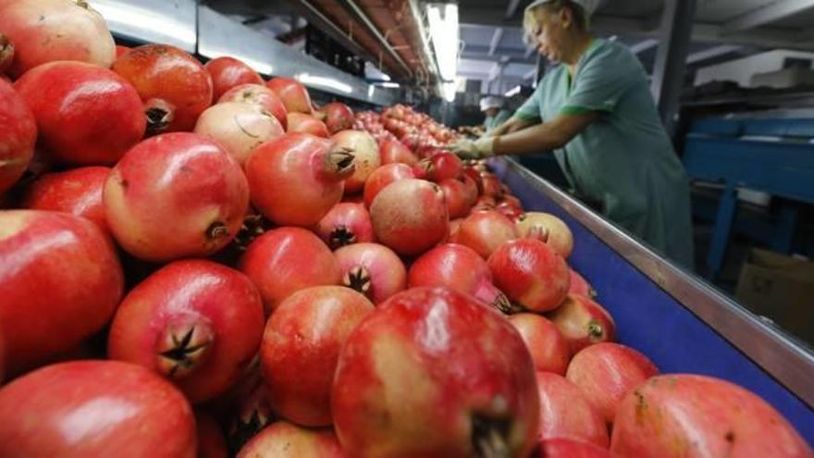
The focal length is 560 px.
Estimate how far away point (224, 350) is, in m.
0.331
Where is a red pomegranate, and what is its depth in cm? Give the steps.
Position in the image: (191, 327)
Edge pixels: (111, 330), (263, 321)
Size in pixels = √((263 - 111)² + (330 - 321)²) = 152 px
Actual size ≈ 9.0 cm
Depth = focal length · actual size / size in pixels = 560 · 9.0 / 152 = 33.2 cm
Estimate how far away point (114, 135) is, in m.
0.391
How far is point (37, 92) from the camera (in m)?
0.377
